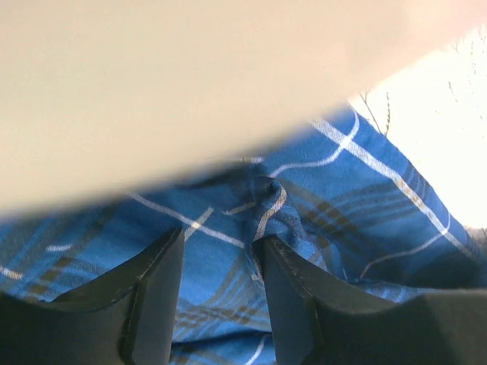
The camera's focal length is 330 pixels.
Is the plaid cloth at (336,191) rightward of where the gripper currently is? yes
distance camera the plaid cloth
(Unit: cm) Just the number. 14.5
